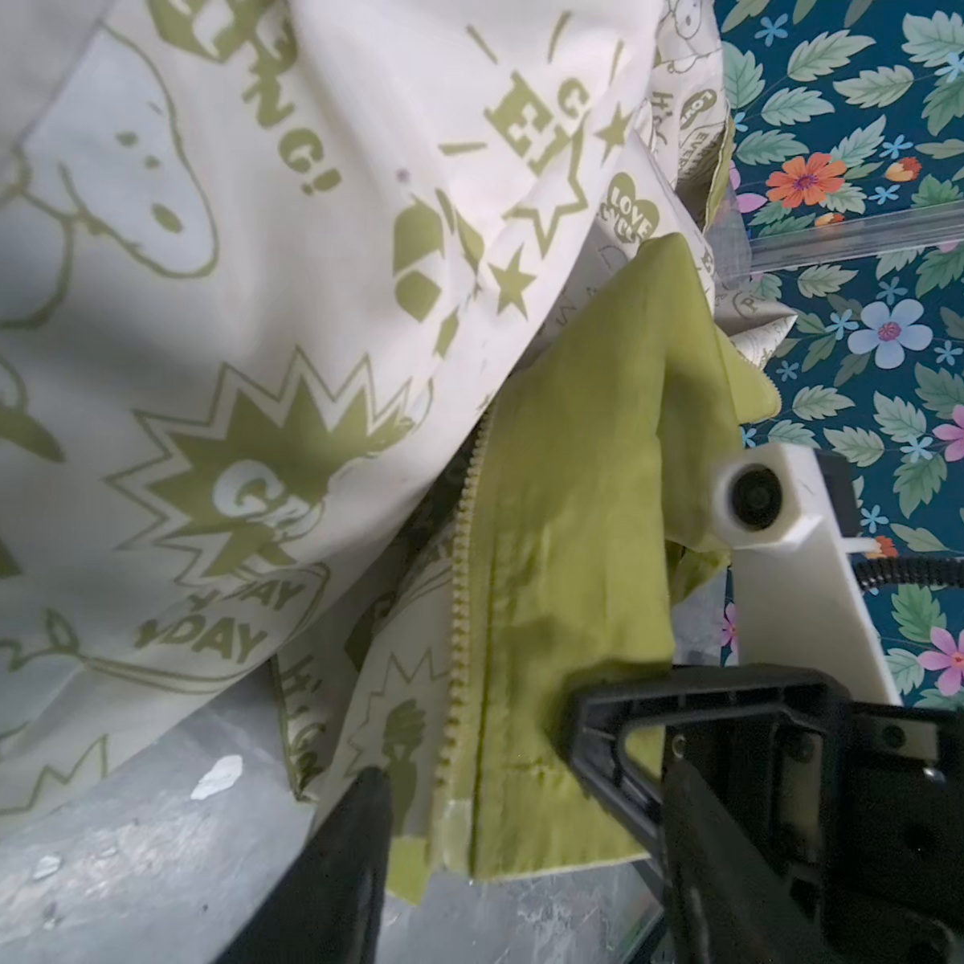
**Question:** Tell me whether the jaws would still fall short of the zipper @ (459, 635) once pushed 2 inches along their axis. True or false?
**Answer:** false

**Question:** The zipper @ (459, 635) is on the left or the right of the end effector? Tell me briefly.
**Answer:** Left for the zipper @ (459, 635).

